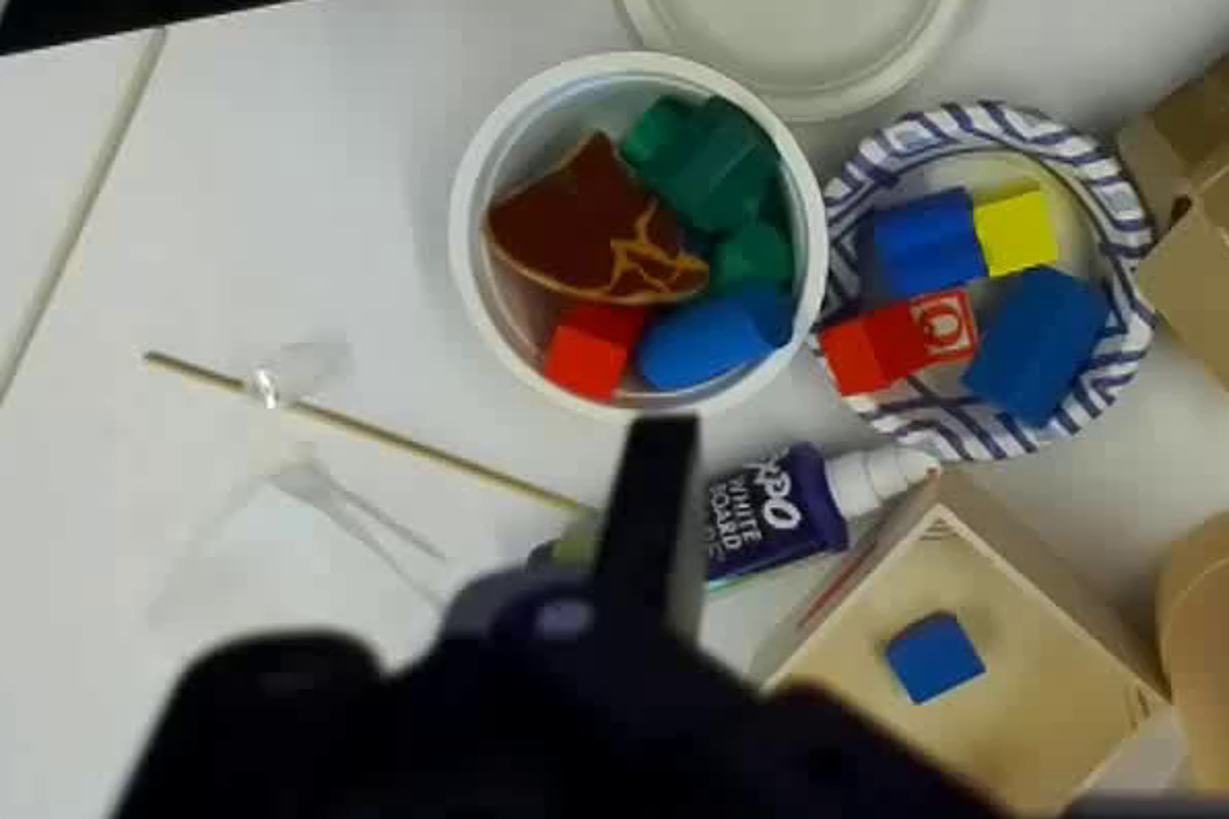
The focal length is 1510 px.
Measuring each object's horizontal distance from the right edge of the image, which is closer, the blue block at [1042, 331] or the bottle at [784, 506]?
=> the blue block
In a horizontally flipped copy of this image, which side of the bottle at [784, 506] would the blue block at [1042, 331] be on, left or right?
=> left
